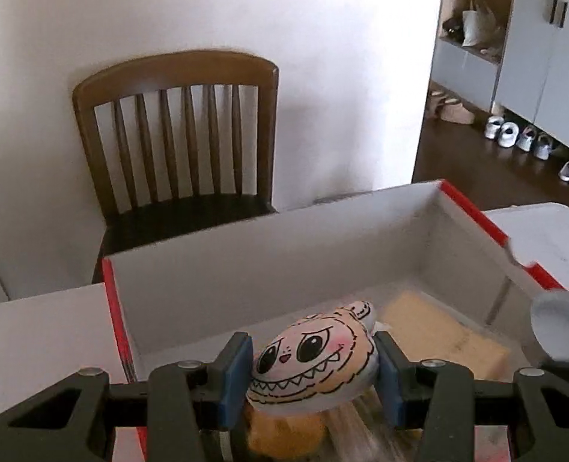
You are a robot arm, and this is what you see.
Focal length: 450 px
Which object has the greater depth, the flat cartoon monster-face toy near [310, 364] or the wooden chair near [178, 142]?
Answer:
the wooden chair
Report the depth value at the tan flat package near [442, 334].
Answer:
10.9 inches
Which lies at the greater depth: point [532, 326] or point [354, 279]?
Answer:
point [354, 279]
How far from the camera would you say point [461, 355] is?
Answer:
10.1 inches
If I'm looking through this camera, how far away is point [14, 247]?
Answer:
40.1 inches
